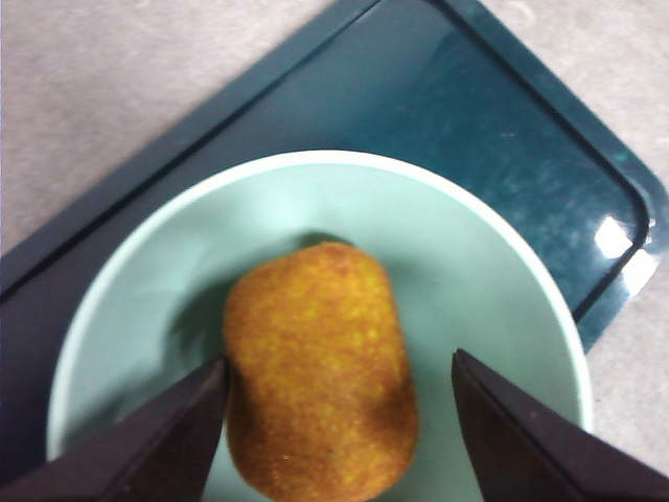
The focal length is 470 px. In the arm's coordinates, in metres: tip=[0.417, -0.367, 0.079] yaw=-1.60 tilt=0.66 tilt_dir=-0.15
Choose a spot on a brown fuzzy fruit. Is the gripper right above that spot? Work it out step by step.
Brown fuzzy fruit: pixel (319, 366)
Where the gripper would land: (346, 365)
Offset right in the image ≈ -0.007 m
Offset up in the image ≈ -0.001 m
Image right, in the arm's axes = (cos(yaw), sin(yaw)) = (cos(-1.60), sin(-1.60)) = (-0.029, -1.000)
Image up, in the arm's axes = (-sin(yaw), cos(yaw)) = (1.000, -0.029)
Move = offset right · image right + offset up · image up = -0.007 · (-0.029, -1.000) + (-0.001) · (1.000, -0.029) = (-0.001, 0.007) m
Goal = tip + move = (0.417, -0.367) + (-0.001, 0.007) = (0.416, -0.360) m
Distance to move = √((-0.001)² + 0.007²) = 0.007 m
Lined up (within 0.02 m)? 0.007 < 0.02, so yes
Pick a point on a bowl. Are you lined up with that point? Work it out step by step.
Bowl: pixel (345, 159)
Where the gripper would land: (346, 365)
Offset right in the image ≈ -0.002 m
Offset up in the image ≈ 0.052 m
Image right, in the arm's axes = (cos(yaw), sin(yaw)) = (cos(-1.60), sin(-1.60)) = (-0.029, -1.000)
Image up, in the arm's axes = (-sin(yaw), cos(yaw)) = (1.000, -0.029)
Move = offset right · image right + offset up · image up = -0.002 · (-0.029, -1.000) + 0.052 · (1.000, -0.029) = (0.052, 0.000) m
Goal = tip + move = (0.417, -0.367) + (0.052, 0.000) = (0.469, -0.367) m
Distance to move = √(0.052² + 0.000²) = 0.052 m
Lined up (within 0.02 m)? 0.052 ≥ 0.02, so no
